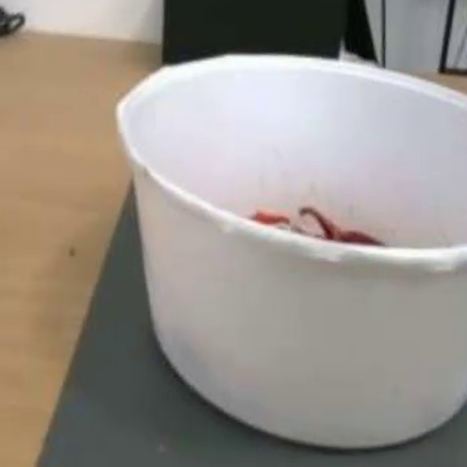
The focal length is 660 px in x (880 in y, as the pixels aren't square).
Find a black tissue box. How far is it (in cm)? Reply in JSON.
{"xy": [224, 7], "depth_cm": 72.4}
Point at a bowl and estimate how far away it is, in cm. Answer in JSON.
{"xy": [333, 345], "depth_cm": 28.6}
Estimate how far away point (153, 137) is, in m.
0.393
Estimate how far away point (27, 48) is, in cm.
81.1
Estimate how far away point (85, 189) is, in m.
0.526
